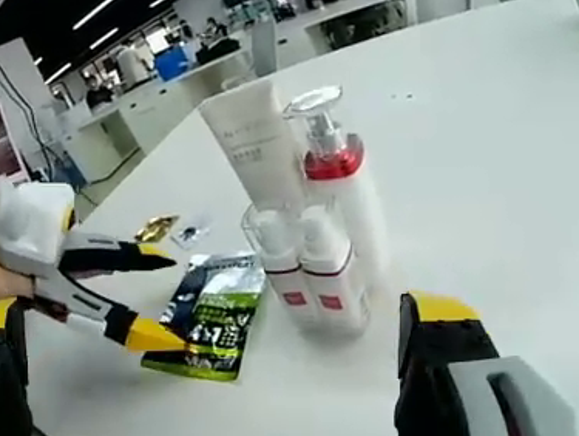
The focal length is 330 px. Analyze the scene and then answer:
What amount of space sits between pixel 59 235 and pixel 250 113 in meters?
0.176

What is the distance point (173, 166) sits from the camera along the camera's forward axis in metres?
0.721

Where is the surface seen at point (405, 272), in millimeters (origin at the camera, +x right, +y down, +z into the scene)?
(104, 51, 275)

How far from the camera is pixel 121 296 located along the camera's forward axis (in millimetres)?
388

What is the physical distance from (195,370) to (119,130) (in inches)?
156.89

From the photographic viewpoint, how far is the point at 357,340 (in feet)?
0.800

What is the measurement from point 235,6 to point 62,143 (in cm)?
377.0

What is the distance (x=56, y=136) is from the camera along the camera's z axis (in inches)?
120.22

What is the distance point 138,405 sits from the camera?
244 millimetres

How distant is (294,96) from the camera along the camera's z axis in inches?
30.90

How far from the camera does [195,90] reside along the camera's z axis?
2656mm

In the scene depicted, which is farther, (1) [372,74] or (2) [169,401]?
(1) [372,74]

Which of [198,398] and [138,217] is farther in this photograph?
[138,217]

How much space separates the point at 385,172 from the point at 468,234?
0.503 feet

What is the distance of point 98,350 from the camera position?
315 mm

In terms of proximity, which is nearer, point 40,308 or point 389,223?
point 40,308

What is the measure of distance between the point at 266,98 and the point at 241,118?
2.4cm

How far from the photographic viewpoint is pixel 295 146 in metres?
0.221

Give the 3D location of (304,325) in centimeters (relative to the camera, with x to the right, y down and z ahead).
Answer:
(1.5, 8.6, 25.4)

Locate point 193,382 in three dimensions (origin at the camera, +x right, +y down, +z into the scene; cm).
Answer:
(-7.4, 14.9, 25.6)

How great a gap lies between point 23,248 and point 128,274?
0.797 feet

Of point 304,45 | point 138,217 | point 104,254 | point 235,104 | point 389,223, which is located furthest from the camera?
point 304,45

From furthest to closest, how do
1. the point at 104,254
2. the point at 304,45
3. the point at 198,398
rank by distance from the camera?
the point at 304,45
the point at 104,254
the point at 198,398
